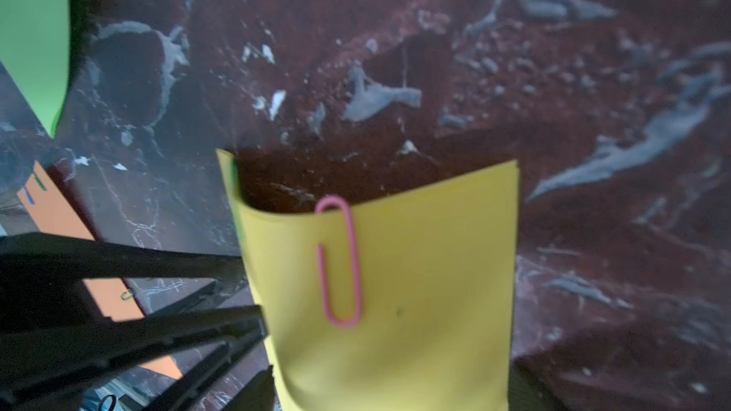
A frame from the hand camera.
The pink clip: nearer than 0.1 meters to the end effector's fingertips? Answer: Yes
